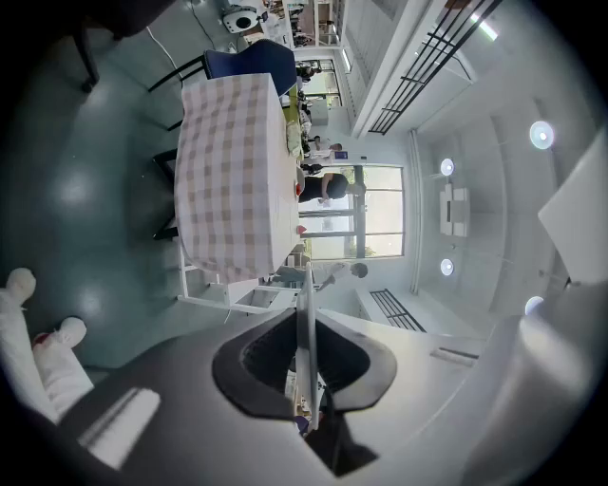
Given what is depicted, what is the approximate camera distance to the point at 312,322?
0.290 ft

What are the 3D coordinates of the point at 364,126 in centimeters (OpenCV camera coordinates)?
(188.4, -357.8, 361.0)

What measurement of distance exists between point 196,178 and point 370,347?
53.6 centimetres

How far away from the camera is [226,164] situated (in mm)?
354

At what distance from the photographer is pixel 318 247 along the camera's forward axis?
5.196 metres

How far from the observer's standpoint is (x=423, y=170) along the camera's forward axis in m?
3.913

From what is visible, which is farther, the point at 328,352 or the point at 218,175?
the point at 218,175

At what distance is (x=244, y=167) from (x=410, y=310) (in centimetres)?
571.5

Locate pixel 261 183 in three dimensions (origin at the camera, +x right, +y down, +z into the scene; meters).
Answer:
(-0.115, -0.154, 0.365)

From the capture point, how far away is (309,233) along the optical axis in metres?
5.172

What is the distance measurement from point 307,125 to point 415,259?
5611mm

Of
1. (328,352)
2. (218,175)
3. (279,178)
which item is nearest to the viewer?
(328,352)

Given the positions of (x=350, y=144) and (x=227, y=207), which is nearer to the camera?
(x=227, y=207)

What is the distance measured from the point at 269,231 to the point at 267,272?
0.406ft

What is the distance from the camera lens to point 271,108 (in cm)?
36.4

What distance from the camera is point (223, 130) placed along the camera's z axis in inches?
13.35

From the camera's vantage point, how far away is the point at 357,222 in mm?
4920

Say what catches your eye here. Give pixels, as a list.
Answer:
- plate [307,313]
